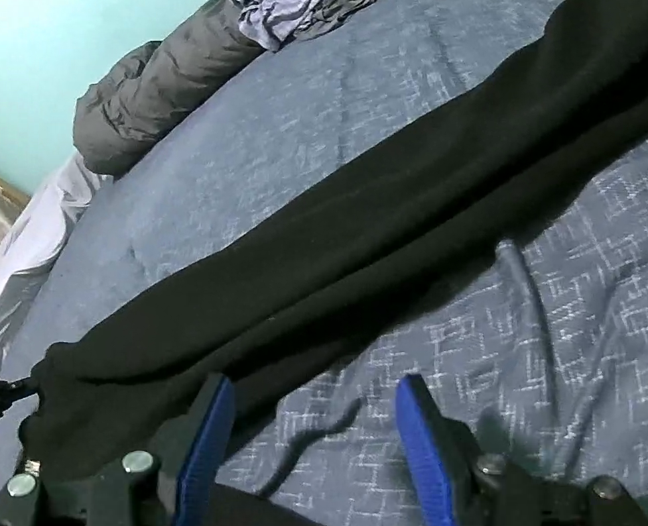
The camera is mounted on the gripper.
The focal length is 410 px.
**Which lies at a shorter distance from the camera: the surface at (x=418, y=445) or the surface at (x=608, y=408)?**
surface at (x=418, y=445)

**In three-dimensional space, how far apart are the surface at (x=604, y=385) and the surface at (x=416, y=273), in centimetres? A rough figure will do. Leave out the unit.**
10

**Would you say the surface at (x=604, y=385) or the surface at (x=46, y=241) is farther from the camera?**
surface at (x=46, y=241)

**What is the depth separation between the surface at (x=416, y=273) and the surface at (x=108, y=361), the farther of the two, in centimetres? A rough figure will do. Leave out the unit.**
12

